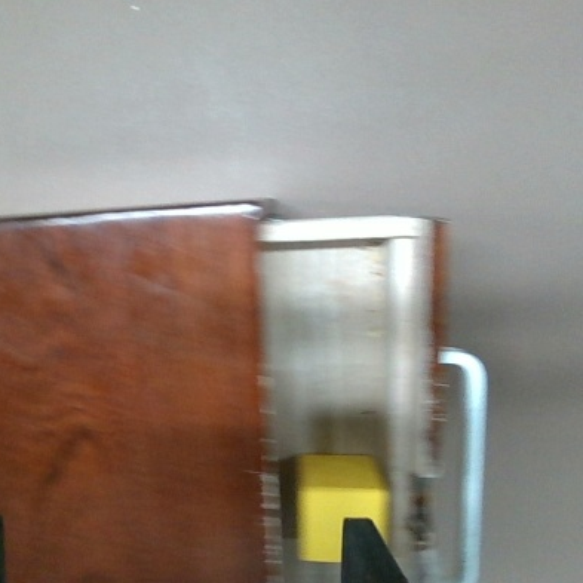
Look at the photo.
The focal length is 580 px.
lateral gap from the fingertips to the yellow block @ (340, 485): Right 8.7 cm.
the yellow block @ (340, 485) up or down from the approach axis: Down.
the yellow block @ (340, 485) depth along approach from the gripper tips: 17.3 cm.
